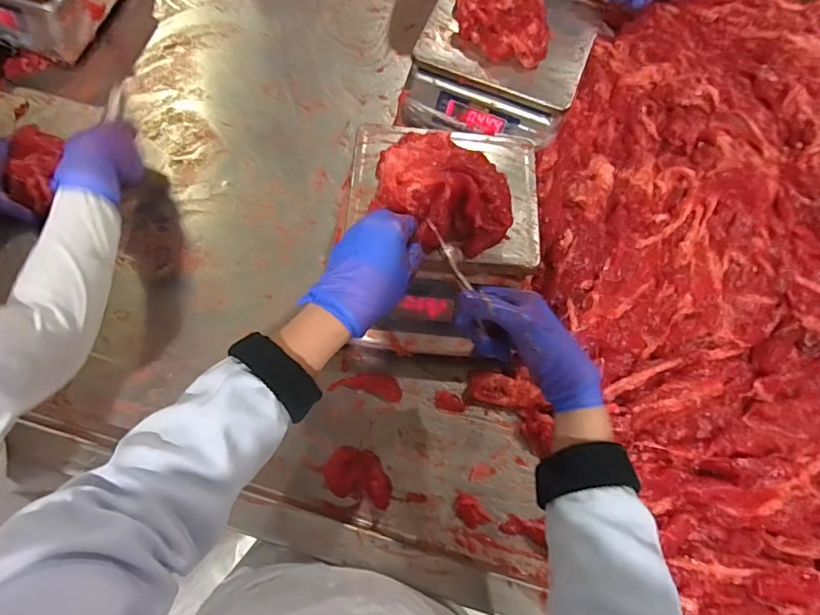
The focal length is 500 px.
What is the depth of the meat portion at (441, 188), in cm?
51.4
